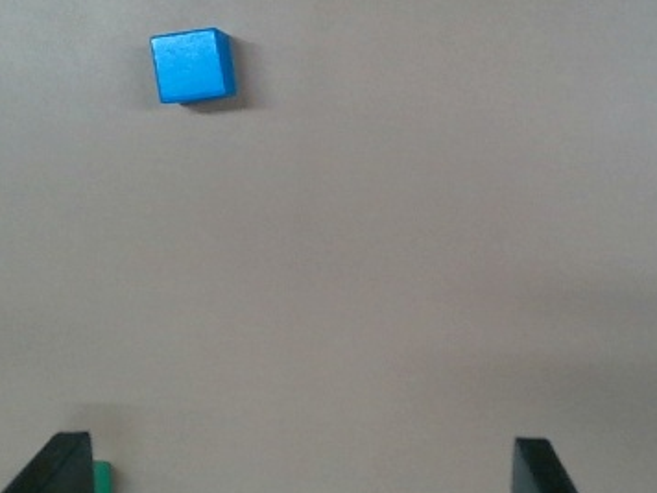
<question>What gripper opening do I need for the blue block at pixel (194, 61)? A rough figure will do. Say it as you would aloud.</question>
<answer>Six centimetres.</answer>
<question>For this image, determine the depth of the blue block at pixel (194, 61). A rough figure will do. Say it as you would aloud.</question>
<answer>Fifty-two centimetres.</answer>
